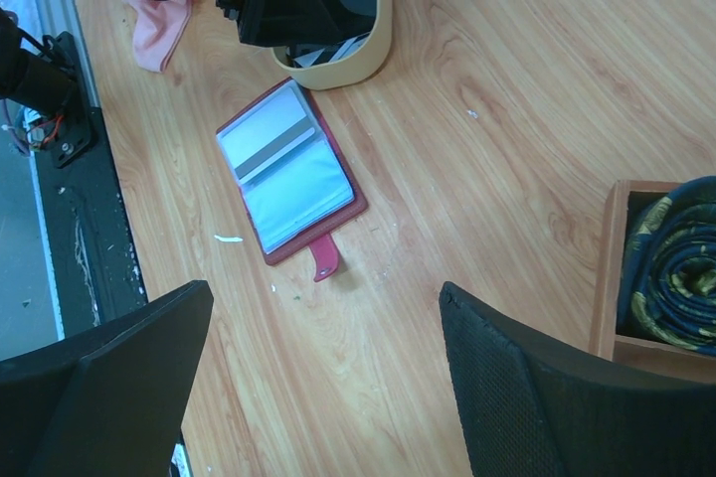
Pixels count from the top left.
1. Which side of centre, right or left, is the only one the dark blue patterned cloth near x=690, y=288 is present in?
right
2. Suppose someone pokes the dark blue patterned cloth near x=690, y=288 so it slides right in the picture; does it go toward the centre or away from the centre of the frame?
away from the centre
